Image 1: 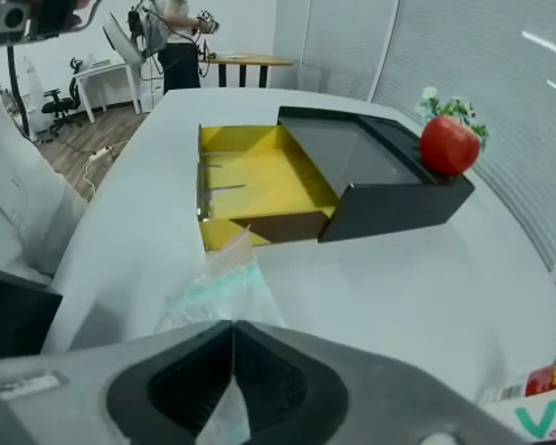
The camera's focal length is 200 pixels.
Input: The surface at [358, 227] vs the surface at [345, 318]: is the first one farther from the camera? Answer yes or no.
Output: Yes
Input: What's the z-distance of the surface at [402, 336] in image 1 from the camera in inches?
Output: About 6.6 inches
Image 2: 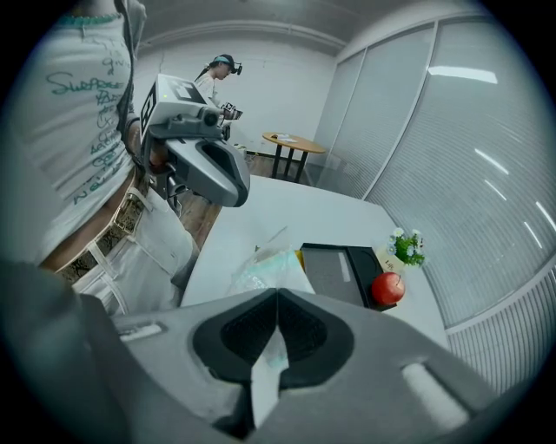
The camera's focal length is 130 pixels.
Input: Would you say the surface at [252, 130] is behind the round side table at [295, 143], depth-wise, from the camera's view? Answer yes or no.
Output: Yes
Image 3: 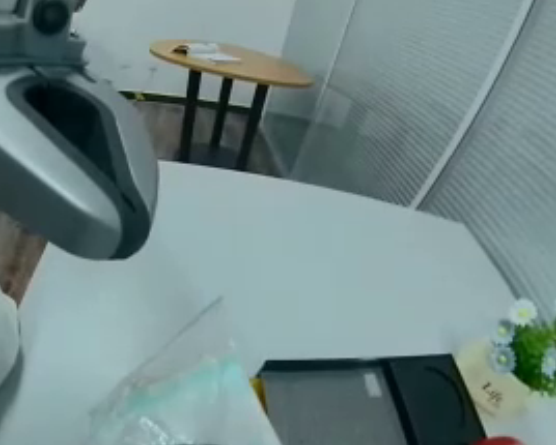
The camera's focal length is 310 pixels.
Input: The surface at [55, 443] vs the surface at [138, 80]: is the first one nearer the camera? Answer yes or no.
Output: Yes
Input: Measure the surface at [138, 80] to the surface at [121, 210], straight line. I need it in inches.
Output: About 128.9 inches
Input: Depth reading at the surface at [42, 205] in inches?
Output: About 3.2 inches
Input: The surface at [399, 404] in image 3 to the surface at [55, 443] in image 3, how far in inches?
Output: About 13.9 inches
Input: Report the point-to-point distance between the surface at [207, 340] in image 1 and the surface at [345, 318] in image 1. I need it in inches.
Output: About 5.4 inches
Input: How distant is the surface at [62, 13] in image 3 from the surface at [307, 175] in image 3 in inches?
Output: About 79.6 inches
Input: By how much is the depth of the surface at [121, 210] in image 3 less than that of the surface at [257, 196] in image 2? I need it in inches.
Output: 19.0 inches
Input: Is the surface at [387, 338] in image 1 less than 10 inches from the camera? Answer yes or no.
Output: Yes
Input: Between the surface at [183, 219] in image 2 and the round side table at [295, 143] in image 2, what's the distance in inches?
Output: About 67.2 inches
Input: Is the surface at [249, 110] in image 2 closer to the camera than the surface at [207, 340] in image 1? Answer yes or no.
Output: No
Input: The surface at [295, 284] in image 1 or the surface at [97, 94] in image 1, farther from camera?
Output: The surface at [97, 94] in image 1
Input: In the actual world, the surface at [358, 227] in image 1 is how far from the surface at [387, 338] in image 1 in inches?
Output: About 4.6 inches
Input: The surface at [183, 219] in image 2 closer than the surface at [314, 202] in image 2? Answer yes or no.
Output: No
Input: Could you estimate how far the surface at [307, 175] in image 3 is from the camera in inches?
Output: About 83.2 inches
